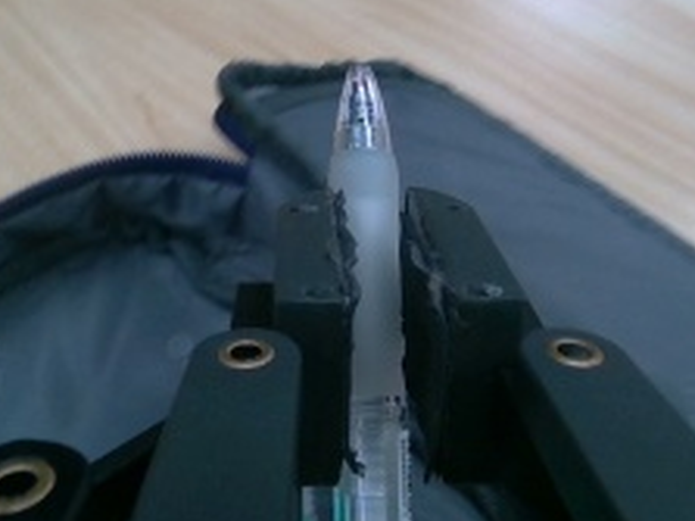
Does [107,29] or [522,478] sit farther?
[107,29]

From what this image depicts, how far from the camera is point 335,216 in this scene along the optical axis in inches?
3.69

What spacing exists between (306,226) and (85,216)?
115mm

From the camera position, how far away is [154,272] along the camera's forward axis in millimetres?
197

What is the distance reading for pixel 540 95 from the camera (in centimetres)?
26.9

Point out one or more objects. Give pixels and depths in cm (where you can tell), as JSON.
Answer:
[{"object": "pen", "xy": [369, 173]}, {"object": "open pouch", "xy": [45, 310], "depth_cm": 18.1}]

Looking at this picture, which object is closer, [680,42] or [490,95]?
[490,95]

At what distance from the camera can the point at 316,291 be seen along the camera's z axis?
79 mm

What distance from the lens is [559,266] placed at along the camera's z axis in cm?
16.9

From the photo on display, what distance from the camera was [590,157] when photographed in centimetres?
24.9

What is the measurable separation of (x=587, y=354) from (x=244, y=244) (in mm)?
138

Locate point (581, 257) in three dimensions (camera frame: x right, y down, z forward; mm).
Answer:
(59, -1, 176)

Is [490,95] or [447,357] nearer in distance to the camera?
[447,357]

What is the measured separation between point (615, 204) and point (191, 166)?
0.127 metres

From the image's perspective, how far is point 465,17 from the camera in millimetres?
300

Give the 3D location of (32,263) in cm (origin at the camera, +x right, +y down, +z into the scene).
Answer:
(-8.7, 0.1, 18.3)

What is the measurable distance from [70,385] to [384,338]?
11.1cm

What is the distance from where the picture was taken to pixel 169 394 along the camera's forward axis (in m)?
0.174
